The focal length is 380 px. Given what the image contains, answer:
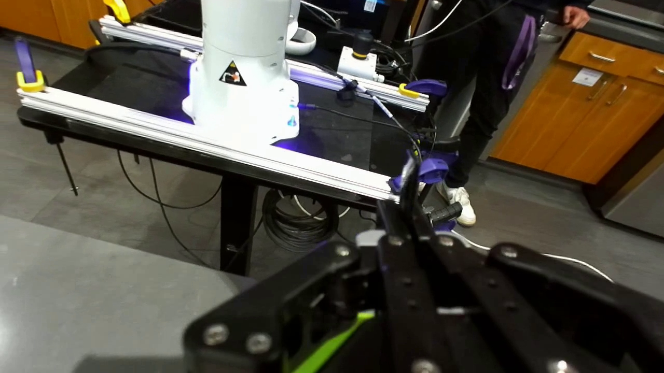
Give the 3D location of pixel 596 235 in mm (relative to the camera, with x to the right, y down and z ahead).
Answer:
(1448, 271, 2091)

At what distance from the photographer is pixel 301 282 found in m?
0.103

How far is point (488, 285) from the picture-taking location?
9.7 centimetres

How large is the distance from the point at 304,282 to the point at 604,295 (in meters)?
0.079

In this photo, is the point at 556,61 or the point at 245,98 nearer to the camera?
the point at 245,98

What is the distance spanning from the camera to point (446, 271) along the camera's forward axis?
11.1 cm

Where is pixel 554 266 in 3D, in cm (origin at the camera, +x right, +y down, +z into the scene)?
(6.6, 2.4, 11.3)

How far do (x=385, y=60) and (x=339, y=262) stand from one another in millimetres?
816

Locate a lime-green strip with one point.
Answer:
[331, 342]

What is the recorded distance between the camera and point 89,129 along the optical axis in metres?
0.539

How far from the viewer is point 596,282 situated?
10.6 centimetres

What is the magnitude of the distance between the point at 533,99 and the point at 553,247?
2.522ft

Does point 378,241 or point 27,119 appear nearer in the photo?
point 378,241

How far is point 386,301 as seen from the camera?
0.090 metres

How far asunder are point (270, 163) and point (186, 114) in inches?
6.59

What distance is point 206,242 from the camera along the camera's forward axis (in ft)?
4.573

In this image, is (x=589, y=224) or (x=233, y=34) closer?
(x=233, y=34)

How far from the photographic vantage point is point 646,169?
1974mm
